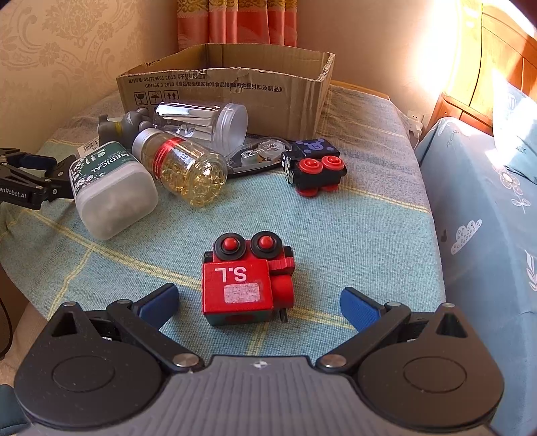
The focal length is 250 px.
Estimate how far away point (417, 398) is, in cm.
3.7
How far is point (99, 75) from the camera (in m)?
0.368
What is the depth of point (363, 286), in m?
0.157
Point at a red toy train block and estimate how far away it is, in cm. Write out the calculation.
Pixel: (247, 285)
Edge pixels: (202, 280), (291, 276)
Apparent span = √((291 - 202)² + (280 - 276)²) = 89 px
Real span ≈ 4.8 cm
Distance from the camera = focal length × real span / apparent span = 250 × 4.8 / 89 = 13.5 cm
